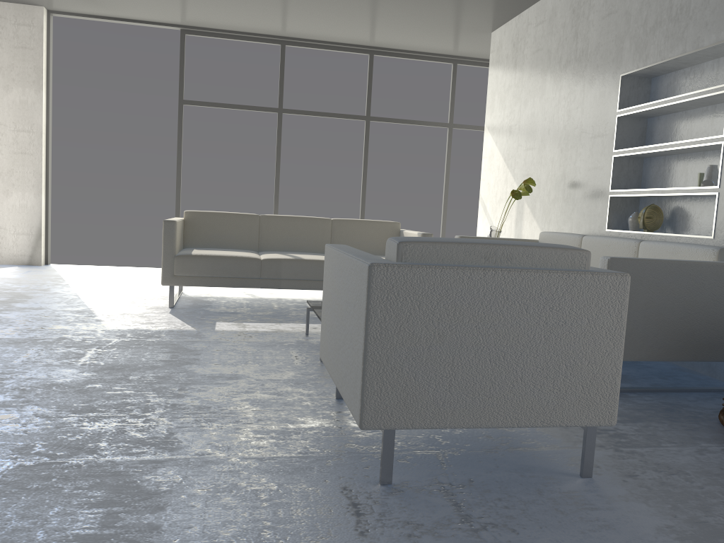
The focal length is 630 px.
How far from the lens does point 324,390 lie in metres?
2.51

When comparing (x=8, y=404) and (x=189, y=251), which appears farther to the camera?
(x=189, y=251)

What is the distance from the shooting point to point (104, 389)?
2.37 meters

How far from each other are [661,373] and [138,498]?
2.61m

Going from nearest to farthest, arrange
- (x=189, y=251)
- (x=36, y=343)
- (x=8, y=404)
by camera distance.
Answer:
1. (x=8, y=404)
2. (x=36, y=343)
3. (x=189, y=251)

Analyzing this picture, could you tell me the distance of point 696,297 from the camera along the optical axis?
2699 mm

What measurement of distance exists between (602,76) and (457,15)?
1.88 metres

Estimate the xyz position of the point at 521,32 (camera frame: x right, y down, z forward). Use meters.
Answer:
(1.37, -2.06, 5.39)

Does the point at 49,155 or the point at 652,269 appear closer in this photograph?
the point at 652,269

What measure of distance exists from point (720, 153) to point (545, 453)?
91.6 inches

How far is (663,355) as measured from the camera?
8.85 feet

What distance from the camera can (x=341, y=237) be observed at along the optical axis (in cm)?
501

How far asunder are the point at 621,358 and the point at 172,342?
223 centimetres

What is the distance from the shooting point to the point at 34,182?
20.2ft

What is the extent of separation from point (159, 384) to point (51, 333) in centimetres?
114

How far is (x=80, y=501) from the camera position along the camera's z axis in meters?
1.49

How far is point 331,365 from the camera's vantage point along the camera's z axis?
211 cm

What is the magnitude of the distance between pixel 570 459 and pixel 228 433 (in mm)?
1072

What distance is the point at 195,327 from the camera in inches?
143

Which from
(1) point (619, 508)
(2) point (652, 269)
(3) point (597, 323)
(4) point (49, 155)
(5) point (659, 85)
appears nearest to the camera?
(1) point (619, 508)

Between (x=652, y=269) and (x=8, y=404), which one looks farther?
(x=652, y=269)

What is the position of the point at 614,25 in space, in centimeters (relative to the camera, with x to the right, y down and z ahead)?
(163, -159, 405)

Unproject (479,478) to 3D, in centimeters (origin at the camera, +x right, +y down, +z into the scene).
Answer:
(33, 58, 175)
